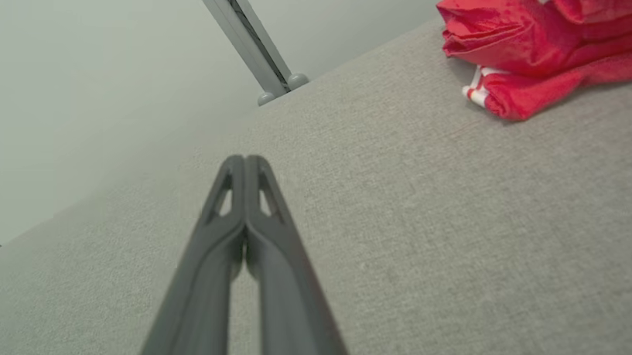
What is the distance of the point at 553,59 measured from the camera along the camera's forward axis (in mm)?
251

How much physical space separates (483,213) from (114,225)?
365 mm

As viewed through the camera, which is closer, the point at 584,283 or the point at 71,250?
the point at 584,283

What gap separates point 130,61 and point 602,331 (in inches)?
29.20

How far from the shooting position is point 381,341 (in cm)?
20.3

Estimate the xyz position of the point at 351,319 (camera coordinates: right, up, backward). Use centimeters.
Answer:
(1.8, -7.6, -21.5)

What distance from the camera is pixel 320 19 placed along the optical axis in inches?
26.46

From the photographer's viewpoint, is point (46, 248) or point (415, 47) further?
point (46, 248)

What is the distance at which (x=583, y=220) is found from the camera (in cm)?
20.3

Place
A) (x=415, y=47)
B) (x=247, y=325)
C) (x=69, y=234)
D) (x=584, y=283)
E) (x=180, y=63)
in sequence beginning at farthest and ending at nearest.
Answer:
(x=180, y=63) → (x=69, y=234) → (x=415, y=47) → (x=247, y=325) → (x=584, y=283)

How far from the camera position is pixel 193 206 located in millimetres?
352

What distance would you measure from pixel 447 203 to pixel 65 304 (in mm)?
348

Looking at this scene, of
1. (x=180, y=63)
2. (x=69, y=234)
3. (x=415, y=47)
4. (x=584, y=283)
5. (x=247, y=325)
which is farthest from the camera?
(x=180, y=63)

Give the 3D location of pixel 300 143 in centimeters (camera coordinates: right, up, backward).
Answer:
(-1.5, 3.1, -34.7)

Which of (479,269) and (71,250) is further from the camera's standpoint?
(71,250)

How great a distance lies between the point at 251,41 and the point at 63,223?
444 millimetres

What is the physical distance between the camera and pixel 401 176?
266mm

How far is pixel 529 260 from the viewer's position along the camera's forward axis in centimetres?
20.1

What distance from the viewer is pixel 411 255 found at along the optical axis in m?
0.226

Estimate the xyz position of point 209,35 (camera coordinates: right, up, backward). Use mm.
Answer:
(-194, 260, -656)

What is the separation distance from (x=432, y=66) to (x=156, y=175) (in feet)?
1.075

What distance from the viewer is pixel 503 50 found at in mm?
252
